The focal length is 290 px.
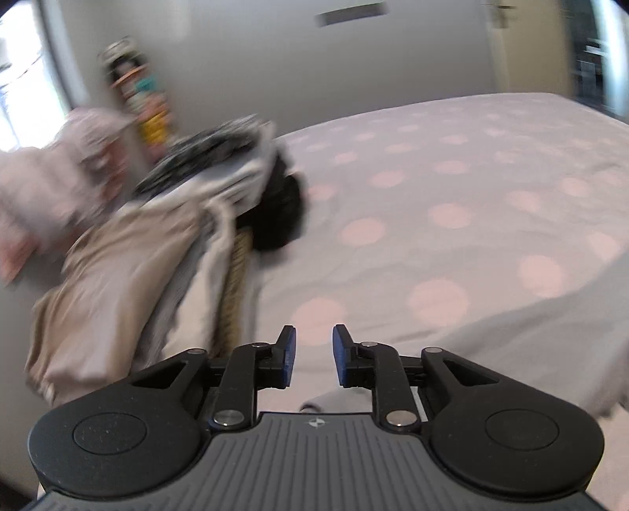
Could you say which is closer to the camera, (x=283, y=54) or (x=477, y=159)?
(x=477, y=159)

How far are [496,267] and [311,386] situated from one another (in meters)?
0.279

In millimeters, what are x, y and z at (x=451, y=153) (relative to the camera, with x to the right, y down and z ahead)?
(321, -262, 610)

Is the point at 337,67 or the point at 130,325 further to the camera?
the point at 337,67

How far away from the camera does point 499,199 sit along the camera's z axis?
1.448ft

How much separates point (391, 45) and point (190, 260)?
185.4 cm

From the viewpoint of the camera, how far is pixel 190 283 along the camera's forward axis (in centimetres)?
28.9

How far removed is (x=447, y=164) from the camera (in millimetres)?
575

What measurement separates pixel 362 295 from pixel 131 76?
1.975 meters

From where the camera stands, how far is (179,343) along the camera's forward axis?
0.740ft

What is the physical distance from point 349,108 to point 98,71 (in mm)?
1700

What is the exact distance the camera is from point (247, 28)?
136.1cm

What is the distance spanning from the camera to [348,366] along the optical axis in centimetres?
9.9

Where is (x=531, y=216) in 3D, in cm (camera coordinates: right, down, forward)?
(35.5, -7.9, 38.5)

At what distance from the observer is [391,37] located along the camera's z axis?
137.7cm

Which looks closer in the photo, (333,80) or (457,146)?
(457,146)

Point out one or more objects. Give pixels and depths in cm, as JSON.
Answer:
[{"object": "beige garment", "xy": [118, 283], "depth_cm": 22.7}, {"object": "dotted bedspread", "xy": [452, 236], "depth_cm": 40.9}]

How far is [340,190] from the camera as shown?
611 mm
